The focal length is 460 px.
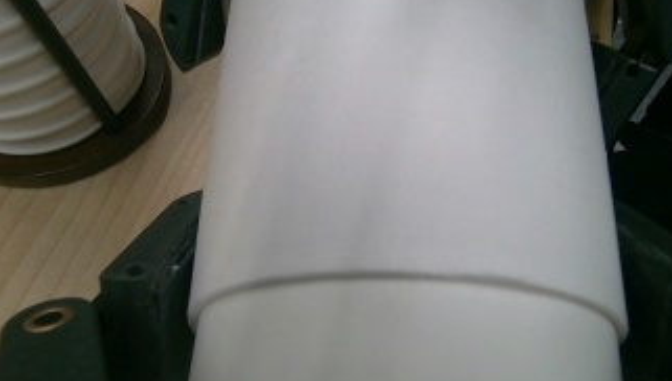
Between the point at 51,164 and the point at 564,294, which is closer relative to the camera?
the point at 564,294

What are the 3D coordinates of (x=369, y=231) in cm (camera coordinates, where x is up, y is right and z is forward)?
(-0.5, 0.4, 5.8)

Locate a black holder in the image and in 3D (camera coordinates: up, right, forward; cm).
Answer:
[95,151], at (1.7, -10.4, 19.7)

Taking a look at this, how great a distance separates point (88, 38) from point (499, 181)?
6.46 inches

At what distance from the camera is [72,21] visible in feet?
0.511

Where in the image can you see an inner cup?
(400,367)

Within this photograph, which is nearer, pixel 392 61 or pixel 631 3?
pixel 392 61

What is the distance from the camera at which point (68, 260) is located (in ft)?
0.612

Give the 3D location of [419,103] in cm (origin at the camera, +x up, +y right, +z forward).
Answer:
(1.2, 1.1, 6.2)

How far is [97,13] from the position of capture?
167mm

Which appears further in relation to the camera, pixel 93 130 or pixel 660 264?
pixel 93 130

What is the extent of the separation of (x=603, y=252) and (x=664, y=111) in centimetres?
45.9

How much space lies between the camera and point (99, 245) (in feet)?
0.624

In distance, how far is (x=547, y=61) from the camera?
68mm

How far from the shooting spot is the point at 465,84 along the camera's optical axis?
2.47 inches

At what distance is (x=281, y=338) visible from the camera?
57mm

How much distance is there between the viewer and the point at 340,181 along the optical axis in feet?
0.199

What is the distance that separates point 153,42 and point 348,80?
19.0cm

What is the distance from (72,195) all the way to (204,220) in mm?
156

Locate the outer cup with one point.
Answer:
(400, 126)
